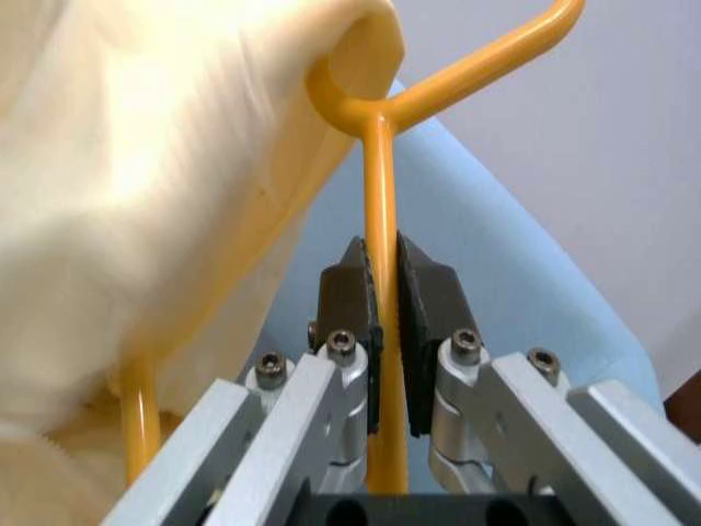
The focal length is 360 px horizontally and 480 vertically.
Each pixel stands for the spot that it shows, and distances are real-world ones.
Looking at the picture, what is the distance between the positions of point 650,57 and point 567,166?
15.2 cm

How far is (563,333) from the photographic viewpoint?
0.492m

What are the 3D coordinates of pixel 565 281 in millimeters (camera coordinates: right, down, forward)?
(306, 16, 497)

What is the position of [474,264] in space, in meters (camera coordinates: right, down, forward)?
(0.181, -0.001, 0.508)

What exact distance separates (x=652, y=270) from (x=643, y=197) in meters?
0.092

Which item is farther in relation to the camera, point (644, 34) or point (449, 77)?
point (644, 34)

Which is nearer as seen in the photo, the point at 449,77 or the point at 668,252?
the point at 449,77

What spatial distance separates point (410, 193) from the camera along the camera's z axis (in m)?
0.518

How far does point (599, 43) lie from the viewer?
21.40 inches

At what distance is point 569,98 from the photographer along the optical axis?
569 mm

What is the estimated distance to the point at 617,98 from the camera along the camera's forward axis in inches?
21.61

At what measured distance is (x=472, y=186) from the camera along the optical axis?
506mm

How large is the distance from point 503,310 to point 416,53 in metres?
0.366

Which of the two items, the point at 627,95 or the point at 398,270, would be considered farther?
the point at 627,95

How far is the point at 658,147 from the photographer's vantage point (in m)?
0.544

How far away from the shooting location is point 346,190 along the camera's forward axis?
53.8 centimetres

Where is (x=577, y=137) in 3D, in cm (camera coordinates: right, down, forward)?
(37.5, -15.7, 57.5)

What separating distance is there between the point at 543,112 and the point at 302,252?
432 millimetres

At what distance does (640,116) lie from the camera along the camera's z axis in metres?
0.544

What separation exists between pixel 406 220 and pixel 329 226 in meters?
0.119

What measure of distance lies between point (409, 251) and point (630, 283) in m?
0.654
